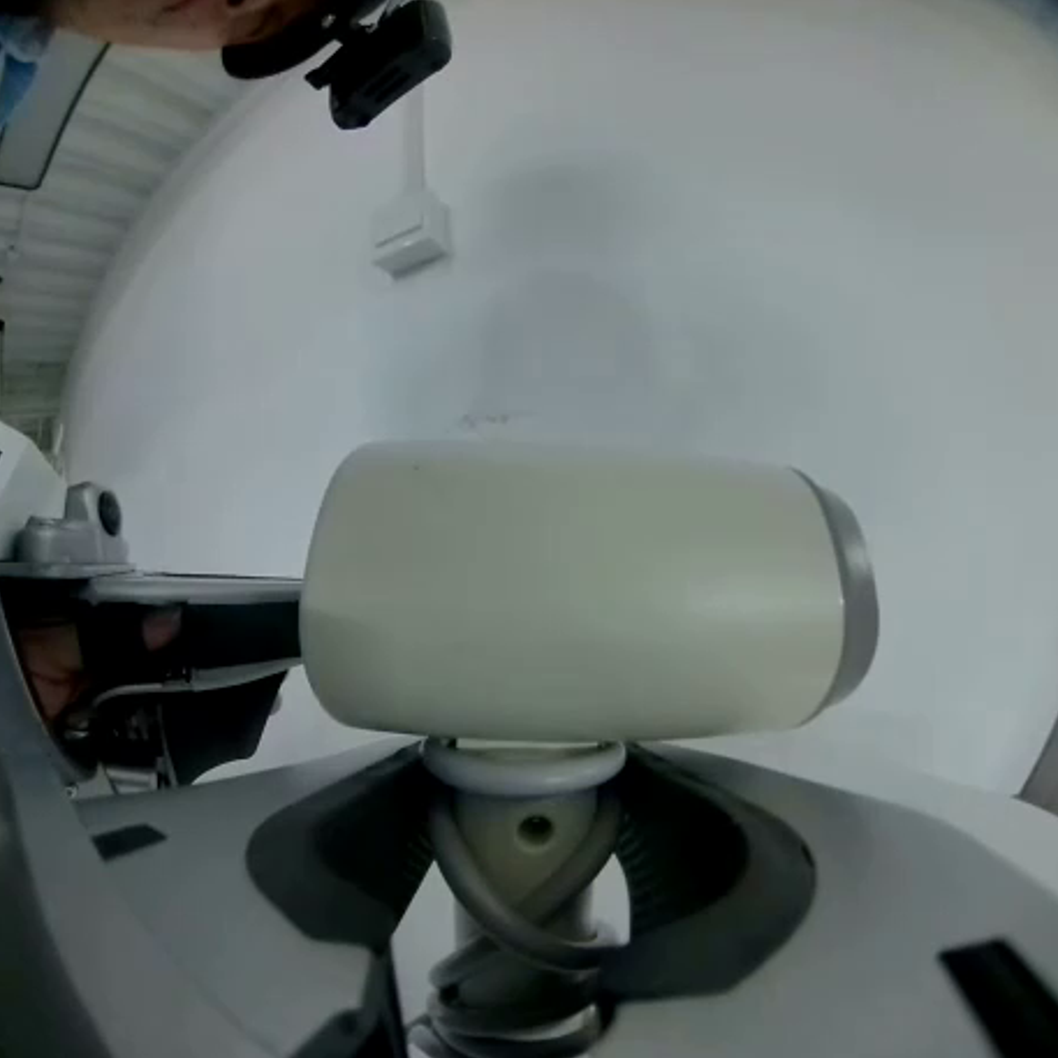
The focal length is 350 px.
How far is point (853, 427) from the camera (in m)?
0.253
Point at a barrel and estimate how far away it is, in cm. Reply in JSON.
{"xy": [575, 586], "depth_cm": 6.0}
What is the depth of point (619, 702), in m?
0.063
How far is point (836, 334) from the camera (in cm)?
23.7
